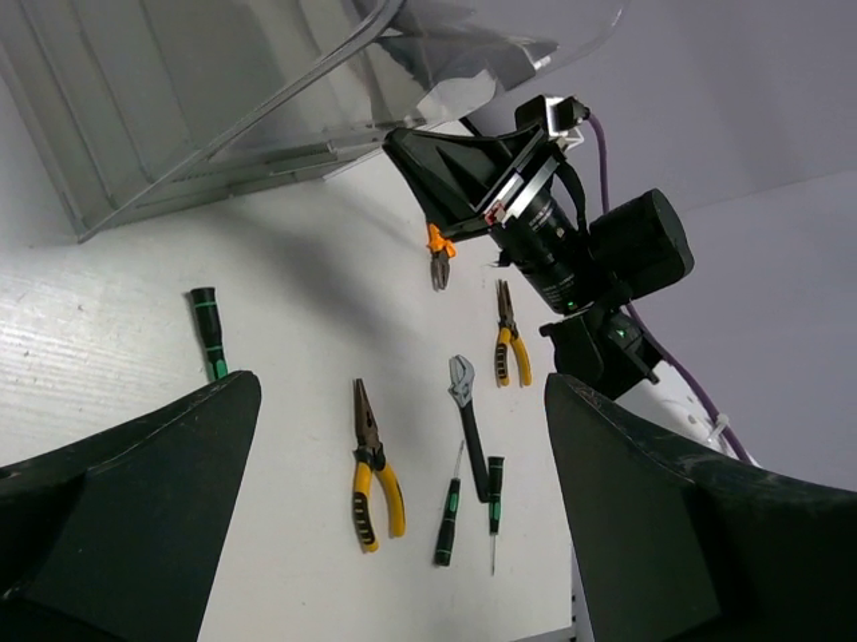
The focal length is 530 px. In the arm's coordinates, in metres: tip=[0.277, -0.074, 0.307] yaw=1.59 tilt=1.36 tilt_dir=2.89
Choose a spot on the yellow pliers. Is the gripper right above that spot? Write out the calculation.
Yellow pliers: pixel (370, 455)
Going straight down, the gripper lands at: (41, 449)
Error right in the picture ≈ 0.274 m
Error up in the picture ≈ 0.018 m
Picture right, in the arm's axes = (cos(yaw), sin(yaw)) = (cos(1.59), sin(1.59)) = (-0.019, 1.000)
Picture up, in the arm's axes = (-sin(yaw), cos(yaw)) = (-1.000, -0.019)
Move = error right * picture right + error up * picture up = 0.274 * (-0.019, 1.000) + 0.018 * (-1.000, -0.019) = (-0.023, 0.274) m
Target = tip + move = (0.277, -0.074) + (-0.023, 0.274) = (0.254, 0.200) m
Distance to move = sqrt((-0.023)^2 + 0.274^2) = 0.275 m
Lined up (within 0.02 m)? 0.275 >= 0.02, so no
